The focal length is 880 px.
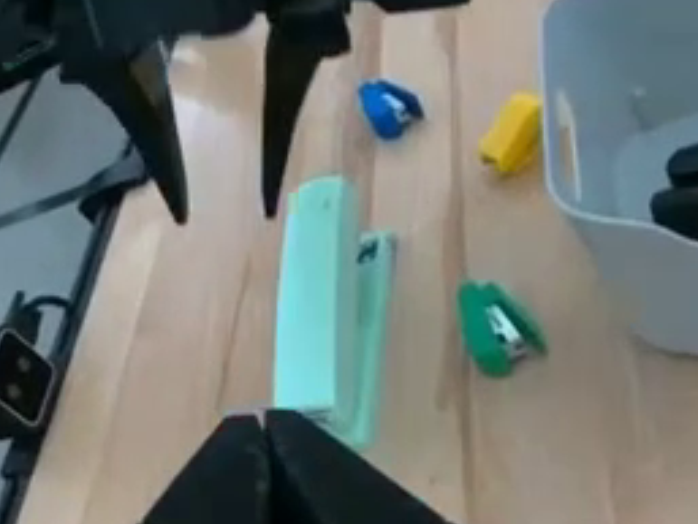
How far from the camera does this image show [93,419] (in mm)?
443

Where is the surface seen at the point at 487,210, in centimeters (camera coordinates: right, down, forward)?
(6.0, -2.3, 42.4)

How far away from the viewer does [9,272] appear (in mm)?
2333

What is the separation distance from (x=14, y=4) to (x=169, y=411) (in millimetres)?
215

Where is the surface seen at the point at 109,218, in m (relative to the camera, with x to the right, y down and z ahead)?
(-0.161, -0.030, 0.571)

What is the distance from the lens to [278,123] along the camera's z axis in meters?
0.323

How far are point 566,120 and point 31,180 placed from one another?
254.9 centimetres

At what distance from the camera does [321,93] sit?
0.556 metres

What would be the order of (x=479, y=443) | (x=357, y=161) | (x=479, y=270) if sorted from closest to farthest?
(x=479, y=443) → (x=479, y=270) → (x=357, y=161)

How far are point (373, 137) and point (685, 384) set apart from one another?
0.232 m

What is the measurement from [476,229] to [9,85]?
1.913 feet

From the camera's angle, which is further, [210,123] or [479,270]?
[210,123]

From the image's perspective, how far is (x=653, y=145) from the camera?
1.319 feet

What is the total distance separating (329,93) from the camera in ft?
1.814

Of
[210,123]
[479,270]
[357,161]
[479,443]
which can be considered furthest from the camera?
[210,123]

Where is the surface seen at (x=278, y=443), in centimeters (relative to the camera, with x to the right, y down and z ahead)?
(-0.8, 1.9, 9.3)

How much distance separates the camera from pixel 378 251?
0.423 metres

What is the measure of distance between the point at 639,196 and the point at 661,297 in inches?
3.64

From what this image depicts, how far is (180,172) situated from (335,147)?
0.605ft

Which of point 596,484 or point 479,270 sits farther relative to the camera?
point 479,270

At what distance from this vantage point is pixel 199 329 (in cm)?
45.4

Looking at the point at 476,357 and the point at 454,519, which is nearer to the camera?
the point at 454,519

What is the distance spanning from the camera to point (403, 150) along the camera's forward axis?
0.481 metres
